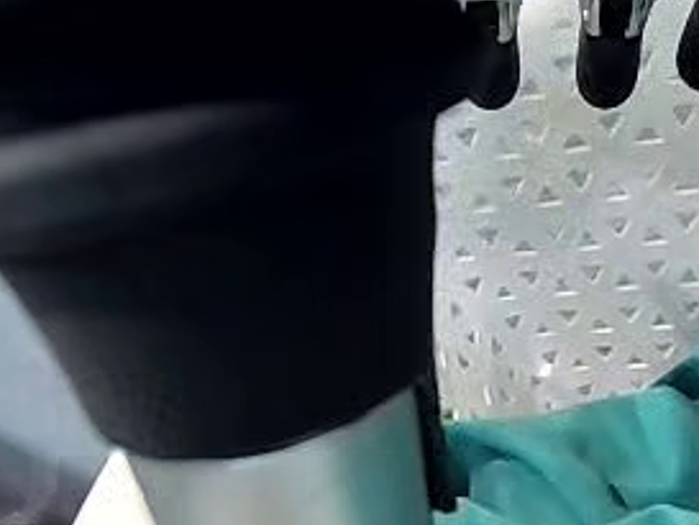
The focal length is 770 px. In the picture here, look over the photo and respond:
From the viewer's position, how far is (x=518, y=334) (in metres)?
0.26

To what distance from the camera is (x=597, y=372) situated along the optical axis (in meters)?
0.26

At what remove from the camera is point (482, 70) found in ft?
0.18

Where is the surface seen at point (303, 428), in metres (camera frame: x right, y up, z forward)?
(-0.003, -0.012, 0.058)

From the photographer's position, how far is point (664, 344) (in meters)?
0.24

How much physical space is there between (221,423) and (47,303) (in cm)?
1.4

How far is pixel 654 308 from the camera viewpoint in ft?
0.79

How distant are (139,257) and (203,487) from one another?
21 mm

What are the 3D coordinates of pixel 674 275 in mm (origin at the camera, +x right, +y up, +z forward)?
(104, -3, 231)

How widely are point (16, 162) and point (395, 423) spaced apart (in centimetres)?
3.3

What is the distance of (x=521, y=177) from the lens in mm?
228

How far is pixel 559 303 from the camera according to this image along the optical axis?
25.0cm

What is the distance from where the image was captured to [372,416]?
0.198 ft

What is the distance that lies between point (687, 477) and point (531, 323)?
0.10 meters

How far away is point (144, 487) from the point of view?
0.07m

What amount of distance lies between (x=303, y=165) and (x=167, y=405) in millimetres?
21

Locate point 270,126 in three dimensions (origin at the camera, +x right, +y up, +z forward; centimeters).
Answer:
(-0.4, 0.8, 4.7)

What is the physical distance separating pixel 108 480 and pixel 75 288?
0.08 metres
